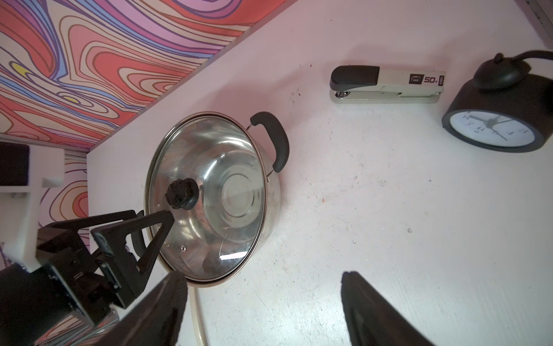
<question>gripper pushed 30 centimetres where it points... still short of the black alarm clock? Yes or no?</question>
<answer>No.</answer>
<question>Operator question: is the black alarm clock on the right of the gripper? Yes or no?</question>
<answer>Yes.</answer>
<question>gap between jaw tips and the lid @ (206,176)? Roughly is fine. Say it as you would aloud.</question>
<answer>Thirty-eight centimetres.</answer>
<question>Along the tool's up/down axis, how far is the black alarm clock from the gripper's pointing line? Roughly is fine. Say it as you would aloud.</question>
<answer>Up four centimetres.</answer>
